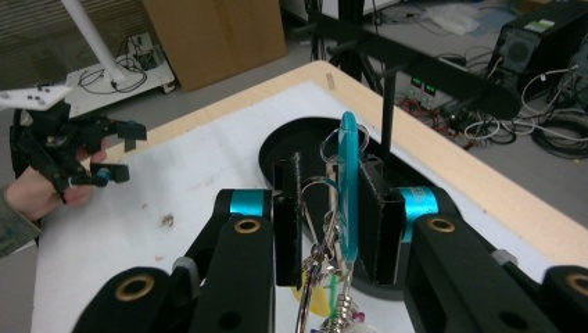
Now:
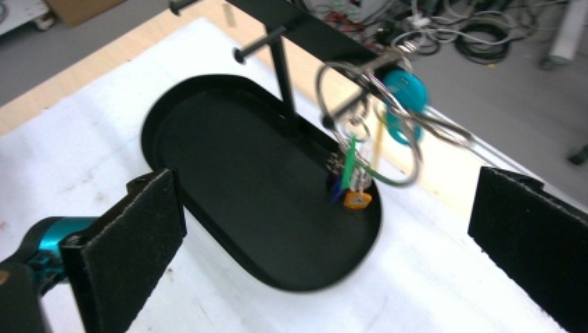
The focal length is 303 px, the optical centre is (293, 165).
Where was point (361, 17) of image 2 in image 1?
[434, 105]
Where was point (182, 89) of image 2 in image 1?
[293, 126]
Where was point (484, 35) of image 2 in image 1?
[567, 131]
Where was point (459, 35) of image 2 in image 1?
[537, 129]
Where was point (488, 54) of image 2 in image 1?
[572, 150]
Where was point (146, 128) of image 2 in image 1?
[262, 150]
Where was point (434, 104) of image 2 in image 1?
hidden
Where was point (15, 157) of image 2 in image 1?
[160, 161]
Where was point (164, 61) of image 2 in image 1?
[278, 108]
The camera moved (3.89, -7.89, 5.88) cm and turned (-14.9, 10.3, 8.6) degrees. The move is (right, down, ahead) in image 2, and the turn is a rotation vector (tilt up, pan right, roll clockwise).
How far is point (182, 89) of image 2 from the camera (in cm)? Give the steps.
Same point in image 1: (293, 126)
Lens distortion: small
With the camera's turn undone = (293, 126) rotated by (14.9, -10.3, -8.6) degrees = (223, 44)
Parallax in y = 44 − 89 = -45 px
Pixels from centre = 44 − 165 = -121 px
Depth = (focal length × move down − pixels from centre × move ahead) / parallax = (303 × (-7.89) − (-121) × 5.88) / (-45) = (-2390.67 − (-711.48)) / (-45) = -1679.19 / (-45) = 37.3 cm
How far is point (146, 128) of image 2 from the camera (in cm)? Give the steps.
Same point in image 1: (262, 150)
Lens distortion: small
With the camera's turn undone = (262, 150) rotated by (14.9, -10.3, -8.6) degrees = (194, 76)
Parallax in y = 76 − 128 = -52 px
Pixels from centre = 76 − 165 = -89 px
Depth = (focal length × move down − pixels from centre × move ahead) / parallax = (303 × (-7.89) − (-89) × 5.88) / (-52) = (-2390.67 − (-523.32)) / (-52) = -1867.35 / (-52) = 35.9 cm
